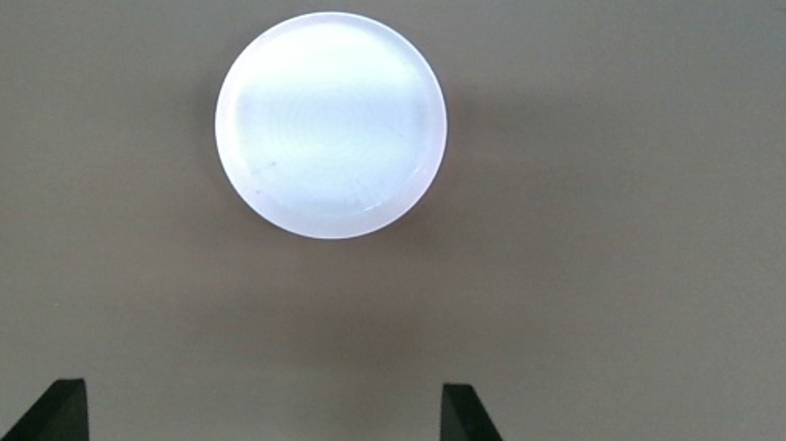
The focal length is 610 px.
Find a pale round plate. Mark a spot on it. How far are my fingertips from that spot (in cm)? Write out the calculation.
Where the fingertips would meet: at (269, 398), depth: about 16.4 cm
Pale round plate: at (331, 120), depth: about 49.1 cm
Ahead = object depth - fingertip depth = 49.1 - 16.4 = 32.7 cm
Right of the fingertips: about 2.8 cm
Down from the fingertips: about -10.7 cm
Straight-line distance = sqrt(ahead^2 + right^2 + down^2) = sqrt(32.7^2 + 2.8^2 + (-10.7)^2) = 34.5 cm
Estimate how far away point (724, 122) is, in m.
0.471
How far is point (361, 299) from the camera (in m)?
0.541
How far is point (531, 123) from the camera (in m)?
0.484
